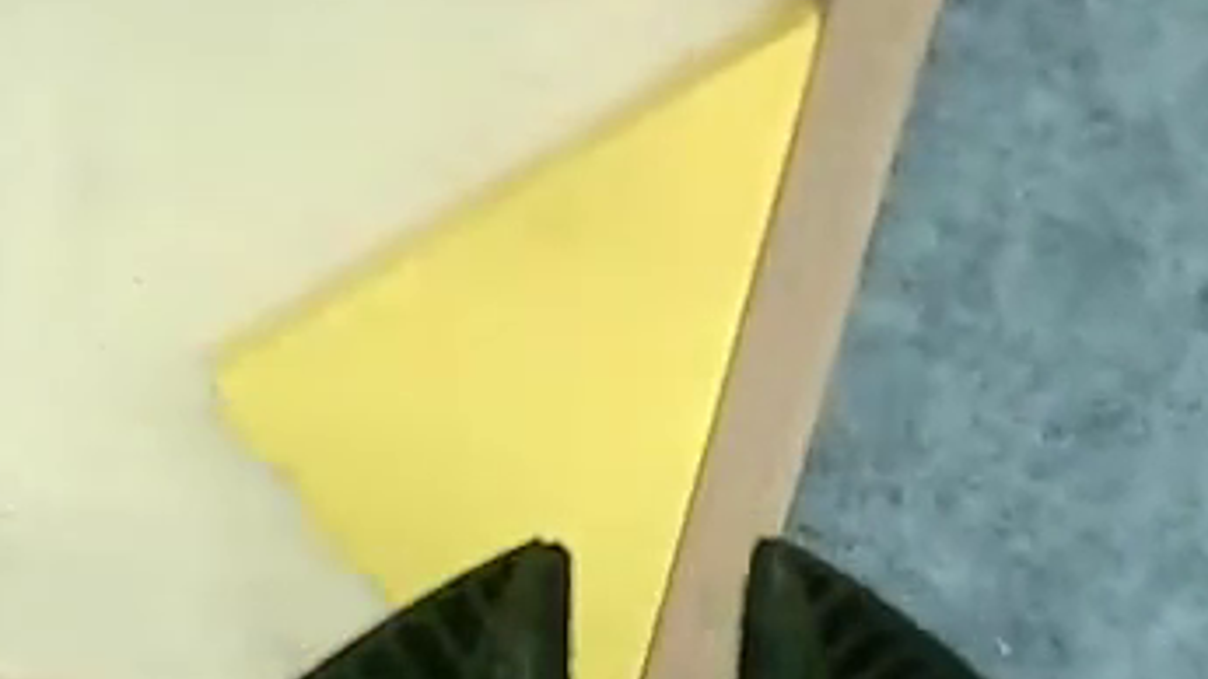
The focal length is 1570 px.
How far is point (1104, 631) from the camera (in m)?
0.176
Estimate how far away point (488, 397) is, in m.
0.155
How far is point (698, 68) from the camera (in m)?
0.146
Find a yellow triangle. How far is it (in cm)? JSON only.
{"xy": [509, 383], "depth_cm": 15.4}
